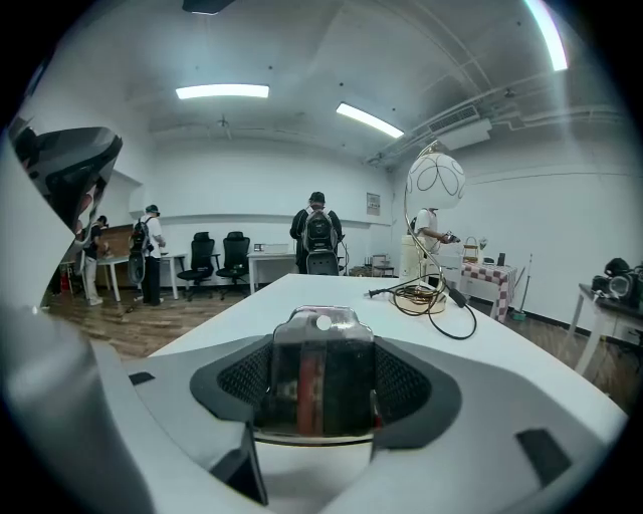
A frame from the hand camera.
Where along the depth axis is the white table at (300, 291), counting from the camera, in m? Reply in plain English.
In this image, the depth of the white table at (300, 291) is roughly 0.455 m.
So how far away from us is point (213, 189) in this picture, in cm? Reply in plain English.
The camera is separated from point (213, 189) by 225.2 cm.
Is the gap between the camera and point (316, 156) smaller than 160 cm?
No.
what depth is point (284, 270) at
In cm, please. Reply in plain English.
Point (284, 270) is at a depth of 294.3 cm.
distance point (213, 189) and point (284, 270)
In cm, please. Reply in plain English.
The segment joining point (213, 189) and point (284, 270) has a length of 206.3 cm.
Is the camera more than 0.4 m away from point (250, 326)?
No.
